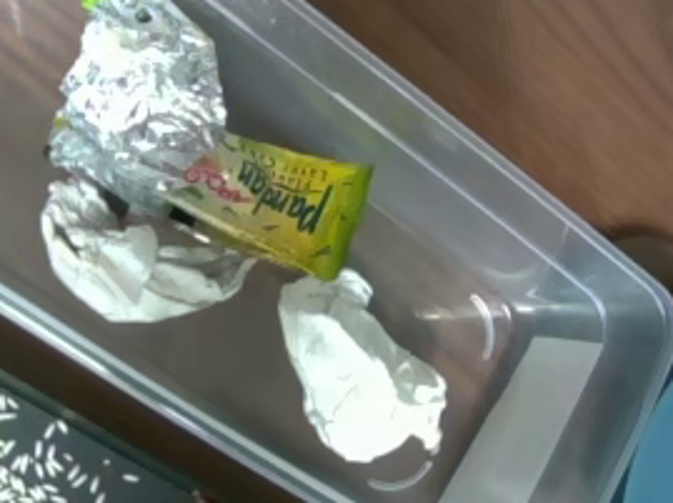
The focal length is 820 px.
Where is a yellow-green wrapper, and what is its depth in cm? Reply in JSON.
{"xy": [276, 198], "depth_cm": 32.1}
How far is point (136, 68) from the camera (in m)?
0.307
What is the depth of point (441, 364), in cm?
37.9
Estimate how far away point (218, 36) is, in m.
0.307
